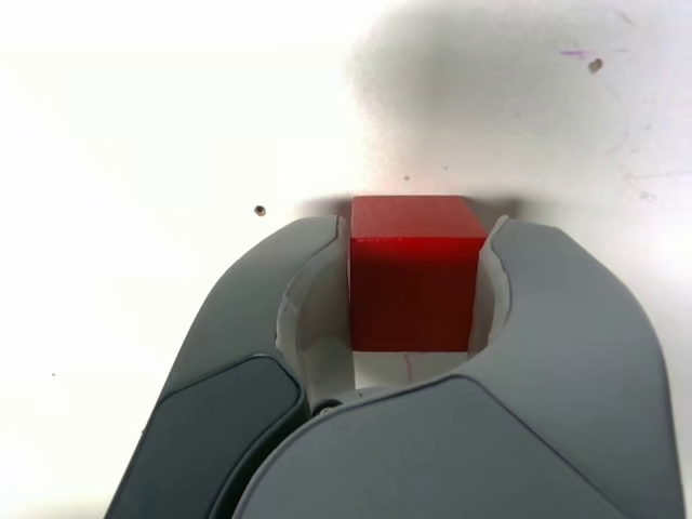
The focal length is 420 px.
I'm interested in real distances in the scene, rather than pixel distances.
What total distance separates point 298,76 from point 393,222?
0.195 feet

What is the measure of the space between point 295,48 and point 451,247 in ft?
0.267

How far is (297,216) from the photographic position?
0.520ft

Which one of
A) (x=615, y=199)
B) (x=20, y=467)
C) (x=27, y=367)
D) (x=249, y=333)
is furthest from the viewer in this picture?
(x=20, y=467)

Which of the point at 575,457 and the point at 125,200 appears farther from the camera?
the point at 125,200

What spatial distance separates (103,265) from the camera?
6.79 inches

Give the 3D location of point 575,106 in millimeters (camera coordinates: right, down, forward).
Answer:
(76, -50, 136)

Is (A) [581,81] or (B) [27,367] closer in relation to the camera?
(A) [581,81]

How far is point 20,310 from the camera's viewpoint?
185 mm

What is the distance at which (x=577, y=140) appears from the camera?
0.141m

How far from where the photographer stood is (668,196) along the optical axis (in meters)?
0.147

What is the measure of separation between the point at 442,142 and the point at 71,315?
0.563ft

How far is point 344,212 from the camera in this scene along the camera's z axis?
156mm

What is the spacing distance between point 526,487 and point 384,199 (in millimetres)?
110

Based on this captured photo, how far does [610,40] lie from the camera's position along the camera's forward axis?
5.02 inches

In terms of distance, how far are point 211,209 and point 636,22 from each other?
15.1cm

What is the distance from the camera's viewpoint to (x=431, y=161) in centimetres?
14.7

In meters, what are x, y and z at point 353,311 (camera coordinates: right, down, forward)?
(0.003, 0.014, 0.117)

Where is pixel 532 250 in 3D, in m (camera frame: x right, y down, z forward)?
(0.040, -0.002, 0.089)

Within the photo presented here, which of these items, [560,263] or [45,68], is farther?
[45,68]

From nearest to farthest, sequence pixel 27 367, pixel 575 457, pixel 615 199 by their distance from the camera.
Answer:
pixel 575 457 → pixel 615 199 → pixel 27 367

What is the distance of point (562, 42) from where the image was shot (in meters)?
0.129

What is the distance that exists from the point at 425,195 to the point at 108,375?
16.9 centimetres
